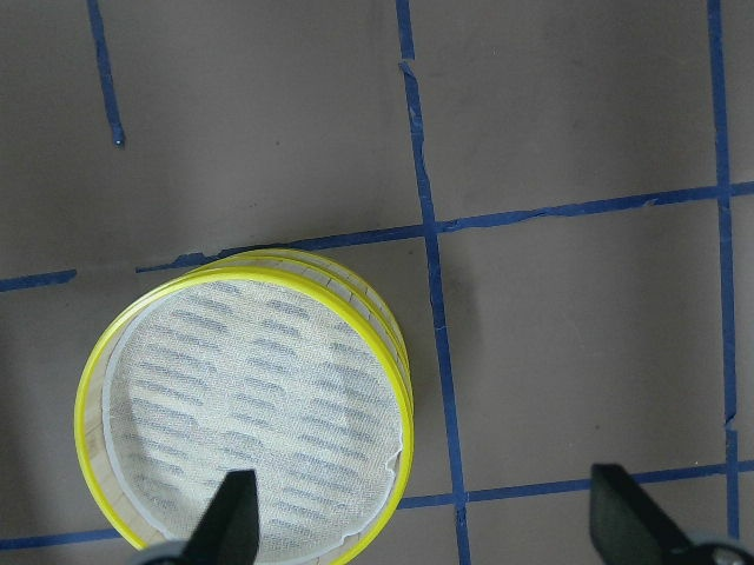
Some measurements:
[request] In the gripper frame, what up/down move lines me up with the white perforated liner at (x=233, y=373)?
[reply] 0.031 meters down
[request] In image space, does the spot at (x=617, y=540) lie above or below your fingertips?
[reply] Below
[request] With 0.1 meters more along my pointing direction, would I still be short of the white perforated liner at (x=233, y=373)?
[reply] Yes
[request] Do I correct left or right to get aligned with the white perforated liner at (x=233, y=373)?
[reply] left
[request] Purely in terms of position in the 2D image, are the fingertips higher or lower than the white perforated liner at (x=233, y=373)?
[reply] Lower
